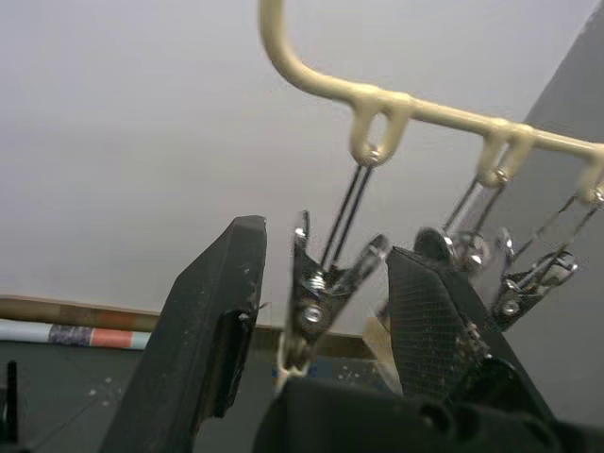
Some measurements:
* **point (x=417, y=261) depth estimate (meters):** 0.090
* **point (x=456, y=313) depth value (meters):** 0.071
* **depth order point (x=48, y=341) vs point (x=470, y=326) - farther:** point (x=48, y=341)
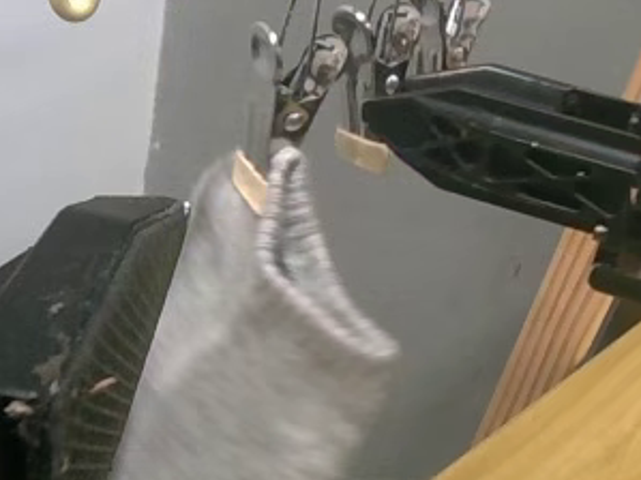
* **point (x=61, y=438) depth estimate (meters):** 0.066
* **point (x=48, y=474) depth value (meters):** 0.067
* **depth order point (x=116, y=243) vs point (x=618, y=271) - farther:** point (x=618, y=271)
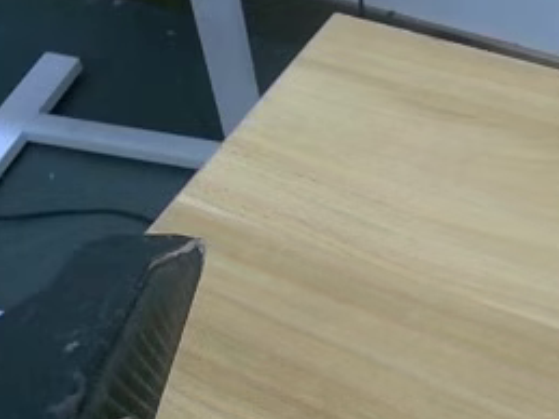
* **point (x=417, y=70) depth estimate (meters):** 0.330
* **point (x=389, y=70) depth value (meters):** 0.336
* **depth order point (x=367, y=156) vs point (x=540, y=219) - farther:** point (x=367, y=156)
